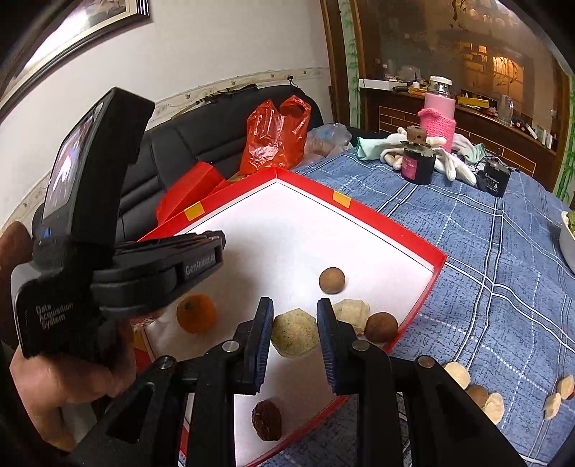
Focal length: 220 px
What is the true 3D distance from the orange fruit at (196,315) to the brown round fruit at (332,279) (inches)?

4.4 in.

Is the brown round fruit at (332,279) more than 1.4 in wide, edge to edge? Write 1 for yes and 0 for no.

0

Tell me which of the brown round fruit at (332,279) and the round pale chunk at (294,331) is more distant from the lens.

The brown round fruit.

